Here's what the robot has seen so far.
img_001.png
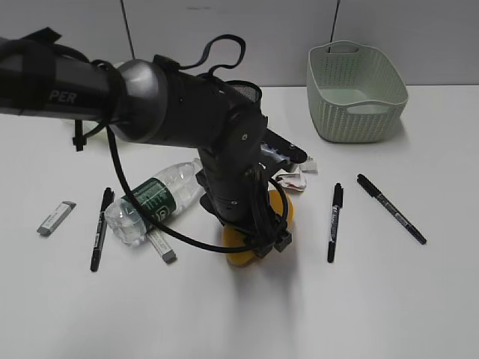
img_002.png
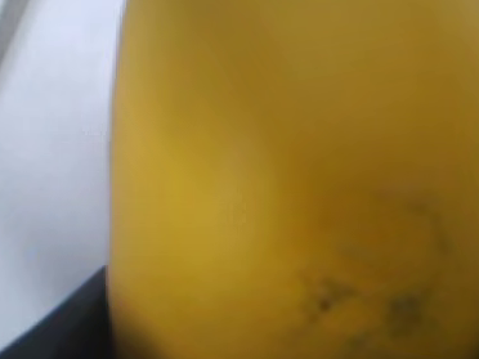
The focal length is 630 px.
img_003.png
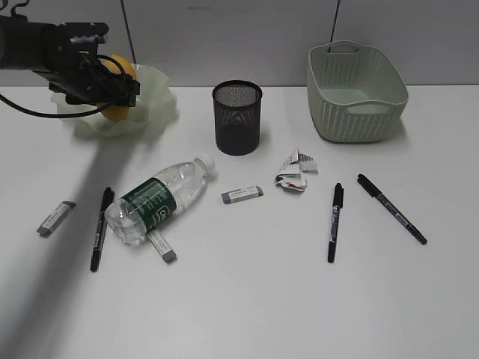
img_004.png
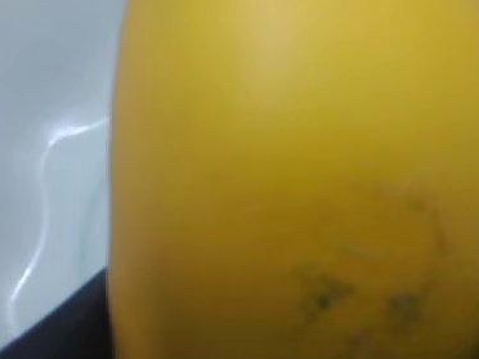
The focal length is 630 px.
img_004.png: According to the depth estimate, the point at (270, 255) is 78 mm from the camera.
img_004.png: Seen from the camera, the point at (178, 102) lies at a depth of 78 mm.
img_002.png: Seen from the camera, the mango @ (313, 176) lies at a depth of 78 mm.
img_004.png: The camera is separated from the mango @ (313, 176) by 76 mm.
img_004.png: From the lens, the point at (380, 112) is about 76 mm away.
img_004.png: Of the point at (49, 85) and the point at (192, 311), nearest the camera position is the point at (192, 311).
